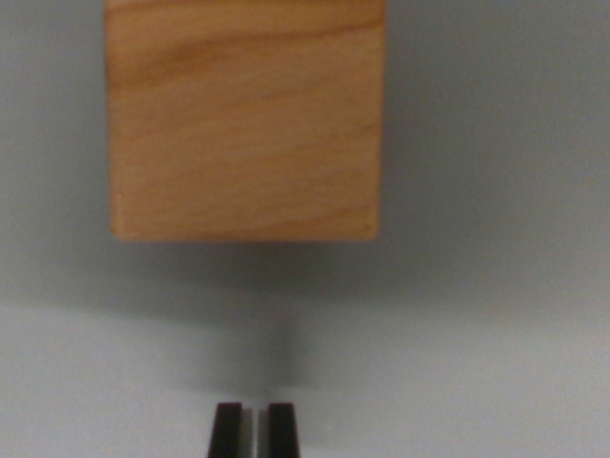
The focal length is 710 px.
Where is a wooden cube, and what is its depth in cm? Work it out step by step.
Location: (245, 102)
Edges: (108, 102), (383, 102)
Apparent size = 383 - 108 = 275 px
Physical size ~ 4.4 cm
Depth = focal length * physical size / apparent size = 710 * 4.4 / 275 = 11.4 cm
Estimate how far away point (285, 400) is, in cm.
16.1
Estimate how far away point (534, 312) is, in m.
0.161
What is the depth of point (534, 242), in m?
0.159
